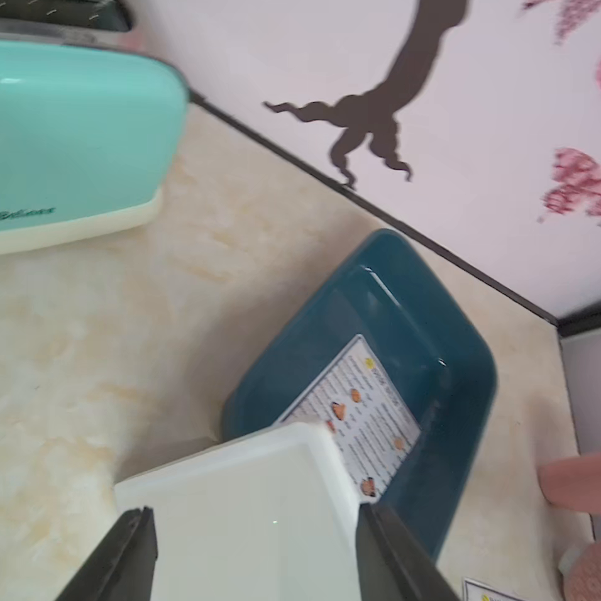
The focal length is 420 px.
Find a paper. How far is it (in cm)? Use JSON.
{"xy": [350, 400], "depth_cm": 49.9}
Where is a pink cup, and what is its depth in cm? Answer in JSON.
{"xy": [597, 484], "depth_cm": 56.5}
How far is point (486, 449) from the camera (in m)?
0.598
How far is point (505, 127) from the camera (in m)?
0.563
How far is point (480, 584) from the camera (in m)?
0.509
